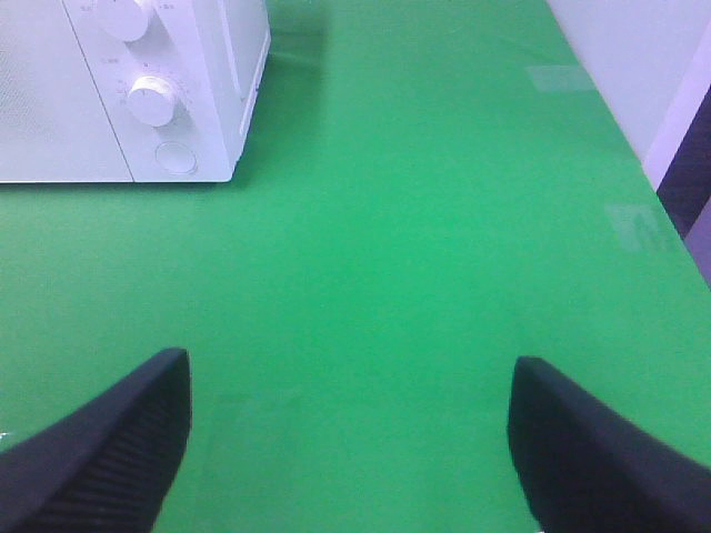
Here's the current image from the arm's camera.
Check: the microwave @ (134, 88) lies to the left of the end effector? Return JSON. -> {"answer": true}
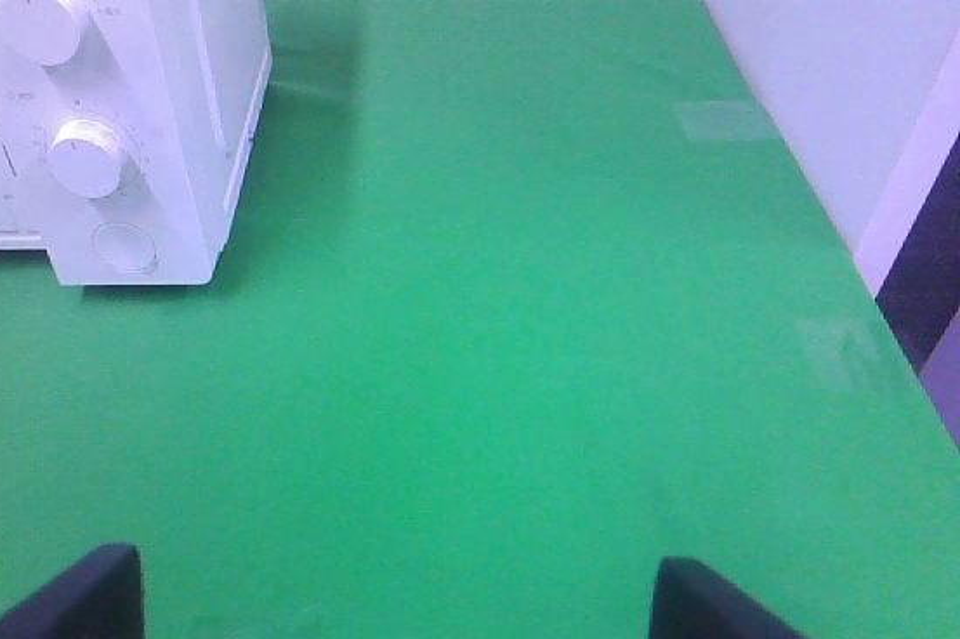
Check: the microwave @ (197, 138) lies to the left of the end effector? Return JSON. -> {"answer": true}
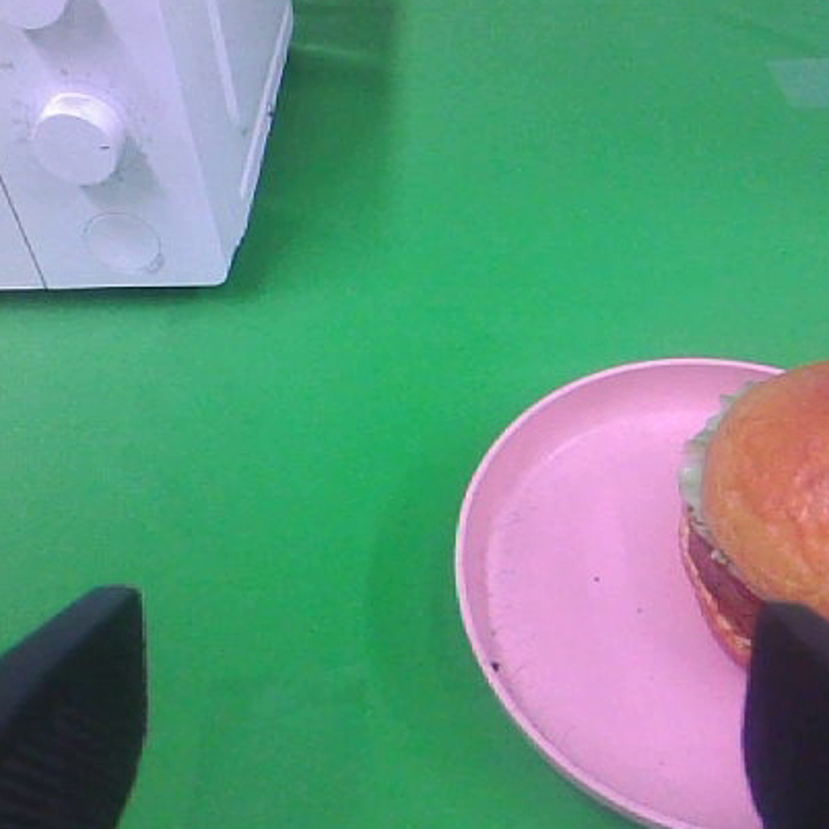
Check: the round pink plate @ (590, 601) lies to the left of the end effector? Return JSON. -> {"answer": false}
